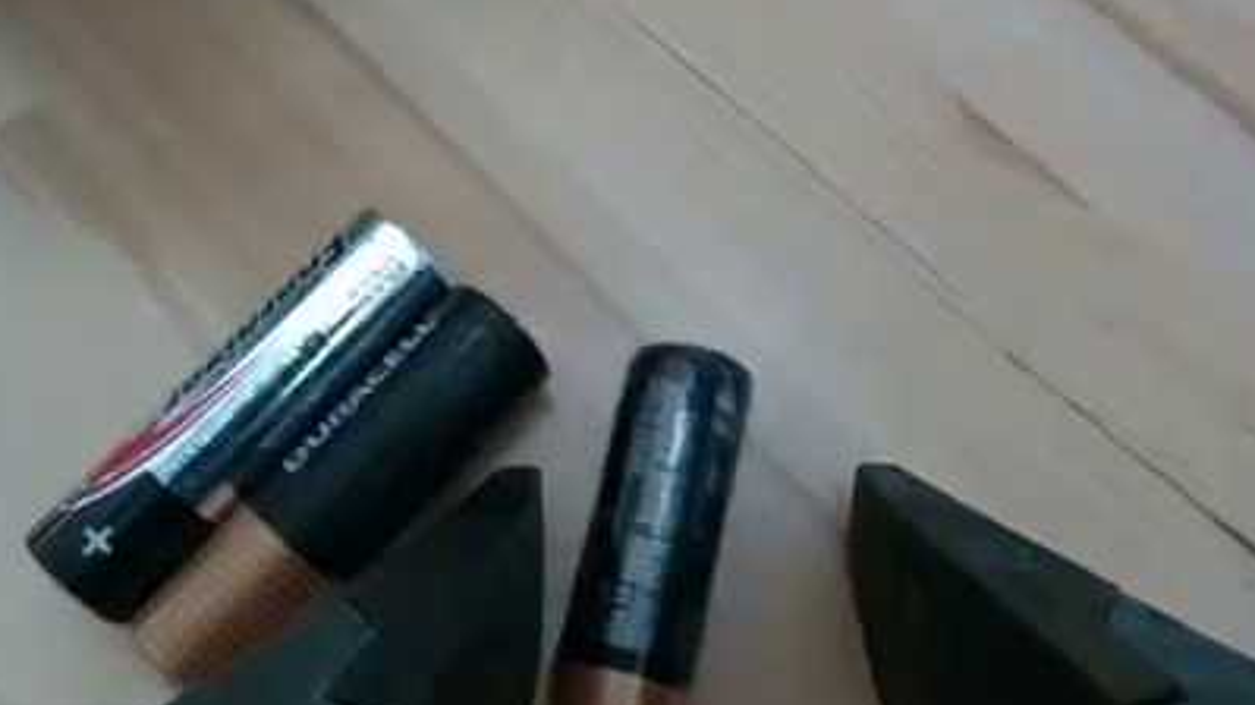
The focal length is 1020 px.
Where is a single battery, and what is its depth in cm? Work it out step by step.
Location: (636, 593)
Edge pixels: (573, 583), (707, 616)
Size in the image = sqrt((707 - 573)**2 + (616 - 583)**2) = 138 px
True size ~ 1.4 cm
Distance from the camera = focal length * true size / size in the image = 1020 * 1.4 / 138 = 10.3 cm
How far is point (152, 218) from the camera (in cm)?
12.5
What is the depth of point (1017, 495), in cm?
11.1
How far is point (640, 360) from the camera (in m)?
0.111
